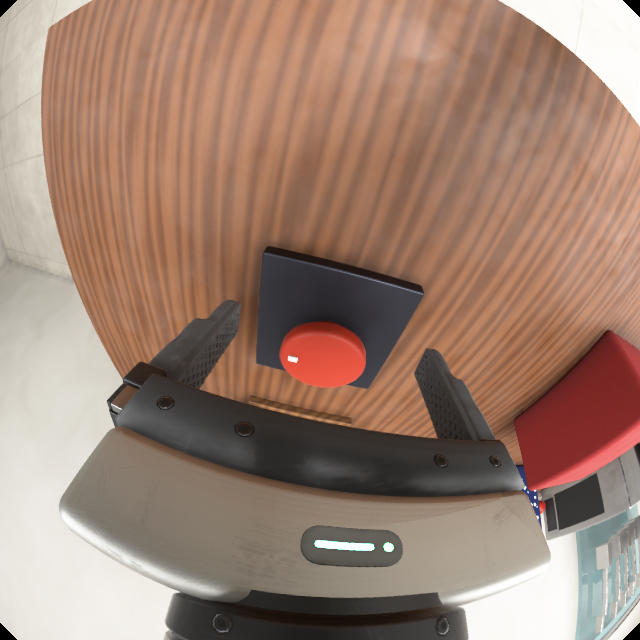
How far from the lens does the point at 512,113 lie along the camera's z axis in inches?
4.08

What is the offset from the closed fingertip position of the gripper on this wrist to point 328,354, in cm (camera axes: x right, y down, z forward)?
(-0.1, 1.5, 5.4)

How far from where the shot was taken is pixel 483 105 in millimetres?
107

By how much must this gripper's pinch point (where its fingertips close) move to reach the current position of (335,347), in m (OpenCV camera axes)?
(0.004, 0.009, 0.048)

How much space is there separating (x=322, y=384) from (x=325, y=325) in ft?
0.21

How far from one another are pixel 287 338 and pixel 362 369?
66 millimetres

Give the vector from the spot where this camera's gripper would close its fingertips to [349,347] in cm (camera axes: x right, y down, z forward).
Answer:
(1.5, 0.9, 4.6)

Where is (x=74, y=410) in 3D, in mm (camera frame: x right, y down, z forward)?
(-1247, 460, 880)

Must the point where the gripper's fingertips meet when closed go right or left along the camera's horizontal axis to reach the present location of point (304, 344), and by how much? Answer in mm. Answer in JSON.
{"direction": "left", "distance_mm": 19}

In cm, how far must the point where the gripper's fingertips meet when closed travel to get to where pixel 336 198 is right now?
9.8

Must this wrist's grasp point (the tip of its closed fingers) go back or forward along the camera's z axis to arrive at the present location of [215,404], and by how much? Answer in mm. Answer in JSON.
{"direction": "back", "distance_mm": 92}

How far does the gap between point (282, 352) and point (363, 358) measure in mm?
65

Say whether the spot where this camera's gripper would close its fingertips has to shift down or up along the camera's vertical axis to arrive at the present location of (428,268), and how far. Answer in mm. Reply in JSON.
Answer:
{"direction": "up", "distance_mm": 53}

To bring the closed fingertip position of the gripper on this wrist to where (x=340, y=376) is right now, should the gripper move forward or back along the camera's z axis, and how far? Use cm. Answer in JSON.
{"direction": "forward", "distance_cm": 7.1}

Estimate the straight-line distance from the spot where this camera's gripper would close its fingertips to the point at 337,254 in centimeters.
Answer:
7.9

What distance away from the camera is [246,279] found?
22.6 centimetres

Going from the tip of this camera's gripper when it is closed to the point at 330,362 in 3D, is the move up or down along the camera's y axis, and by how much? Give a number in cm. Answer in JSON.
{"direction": "down", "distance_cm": 2.2}

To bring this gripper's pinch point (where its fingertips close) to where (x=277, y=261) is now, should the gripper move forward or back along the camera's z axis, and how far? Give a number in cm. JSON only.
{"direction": "forward", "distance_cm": 4.3}

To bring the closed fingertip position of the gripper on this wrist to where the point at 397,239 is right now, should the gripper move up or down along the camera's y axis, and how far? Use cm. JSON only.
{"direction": "up", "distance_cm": 7.1}

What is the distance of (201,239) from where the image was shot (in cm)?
20.3
